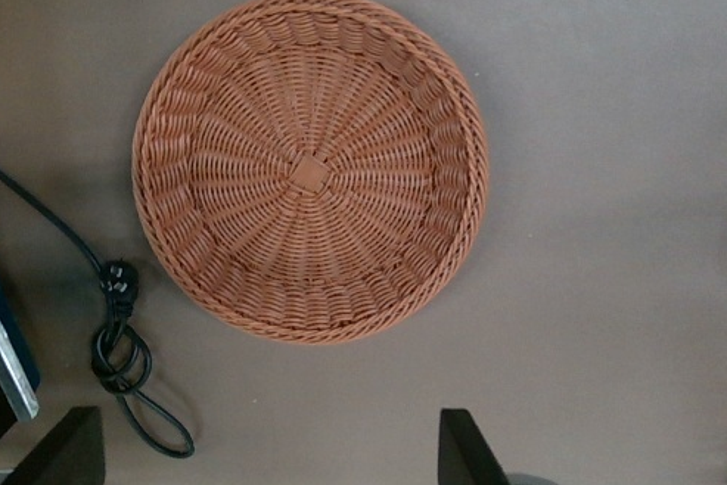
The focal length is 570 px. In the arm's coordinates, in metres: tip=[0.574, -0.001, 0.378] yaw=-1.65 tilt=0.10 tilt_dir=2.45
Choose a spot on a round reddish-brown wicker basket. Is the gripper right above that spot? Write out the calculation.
Round reddish-brown wicker basket: at (311, 168)
Spot straight below the gripper: (325, 193)
Gap right in the picture ≈ -0.012 m
Gap up in the picture ≈ 0.022 m
Picture right, in the arm's axes = (cos(yaw), sin(yaw)) = (cos(-1.65), sin(-1.65)) = (-0.079, -0.997)
Picture up, in the arm's axes = (-sin(yaw), cos(yaw)) = (0.997, -0.079)
Move = gap right · picture right + gap up · picture up = -0.012 · (-0.079, -0.997) + 0.022 · (0.997, -0.079) = (0.023, 0.010) m
Target = tip + move = (0.574, -0.001) + (0.023, 0.010) = (0.597, 0.009) m
Length of the move = √(0.023² + 0.010²) = 0.025 m
Lined up (within 0.02 m)? 0.025 ≥ 0.02, so no
